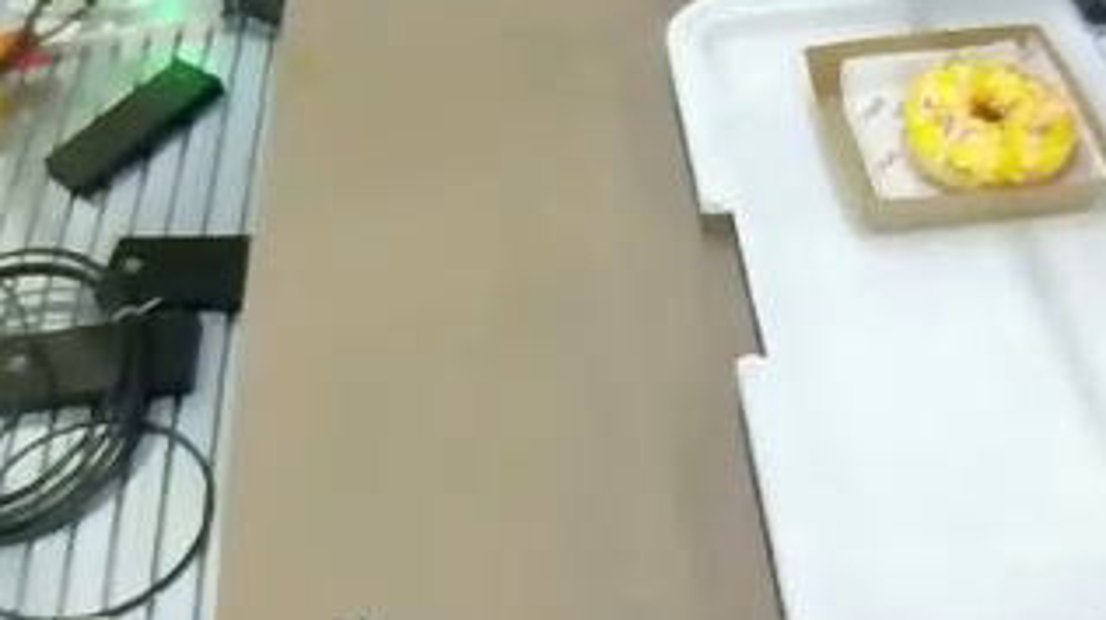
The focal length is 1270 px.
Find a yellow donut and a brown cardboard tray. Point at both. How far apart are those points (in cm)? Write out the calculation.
Yellow donut: pixel (985, 120), depth ~ 65.8 cm
Brown cardboard tray: pixel (1083, 183), depth ~ 63.1 cm
Difference in the image plane ~ 5.8 cm
Depth difference = 65.8 - 63.1 = 2.7 cm
Total distance = sqrt(difference in the image plane**2 + depth difference**2) = sqrt(5.8**2 + 2.7**2) = 6.4 cm
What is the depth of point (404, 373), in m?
0.60
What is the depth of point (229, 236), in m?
0.86
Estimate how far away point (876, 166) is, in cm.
66.8
